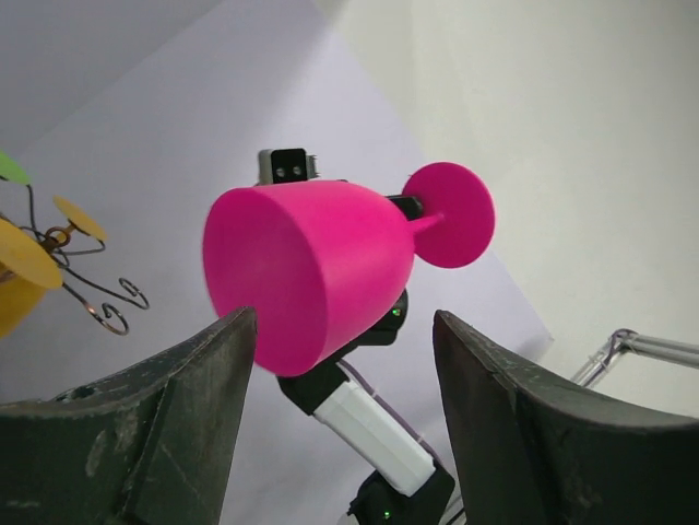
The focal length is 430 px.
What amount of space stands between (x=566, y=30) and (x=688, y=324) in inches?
32.61

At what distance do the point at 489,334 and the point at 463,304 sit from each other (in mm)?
99

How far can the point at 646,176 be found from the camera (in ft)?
3.561

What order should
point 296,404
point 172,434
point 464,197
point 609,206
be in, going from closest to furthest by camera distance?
point 172,434, point 464,197, point 296,404, point 609,206

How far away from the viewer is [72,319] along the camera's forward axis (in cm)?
73.7

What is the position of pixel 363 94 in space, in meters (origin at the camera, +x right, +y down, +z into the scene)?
(0.029, -0.337, 0.843)

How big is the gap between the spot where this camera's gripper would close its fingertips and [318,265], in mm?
25

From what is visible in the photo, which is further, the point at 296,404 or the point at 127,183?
the point at 127,183

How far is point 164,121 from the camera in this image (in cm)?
76.8

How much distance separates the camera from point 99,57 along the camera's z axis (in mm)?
676

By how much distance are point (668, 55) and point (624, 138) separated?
270 millimetres

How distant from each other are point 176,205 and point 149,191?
5.2 centimetres

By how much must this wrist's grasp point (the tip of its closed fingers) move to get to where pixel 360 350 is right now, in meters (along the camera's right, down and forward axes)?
(0.024, 0.154, 0.722)

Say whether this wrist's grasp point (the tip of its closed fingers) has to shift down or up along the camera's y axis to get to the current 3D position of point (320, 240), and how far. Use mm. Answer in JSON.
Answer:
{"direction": "up", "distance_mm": 28}

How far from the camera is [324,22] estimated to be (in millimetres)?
827

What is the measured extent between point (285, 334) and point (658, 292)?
4.091 ft

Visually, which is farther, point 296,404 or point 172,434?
point 296,404

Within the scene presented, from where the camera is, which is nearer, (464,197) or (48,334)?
(464,197)

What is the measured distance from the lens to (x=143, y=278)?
0.758 meters

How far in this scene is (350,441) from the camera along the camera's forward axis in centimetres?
46.6

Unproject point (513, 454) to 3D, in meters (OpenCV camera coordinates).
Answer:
(0.030, 0.034, 0.077)

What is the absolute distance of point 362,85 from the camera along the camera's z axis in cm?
84.3

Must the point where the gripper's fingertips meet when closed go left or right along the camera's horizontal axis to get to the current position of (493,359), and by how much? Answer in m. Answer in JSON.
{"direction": "right", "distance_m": 0.032}

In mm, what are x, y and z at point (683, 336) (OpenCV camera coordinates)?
(896, 190, 1132)

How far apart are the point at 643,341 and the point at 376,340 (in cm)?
68.2

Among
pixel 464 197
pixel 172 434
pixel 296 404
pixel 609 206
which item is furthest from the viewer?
pixel 609 206

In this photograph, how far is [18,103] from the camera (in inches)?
25.08
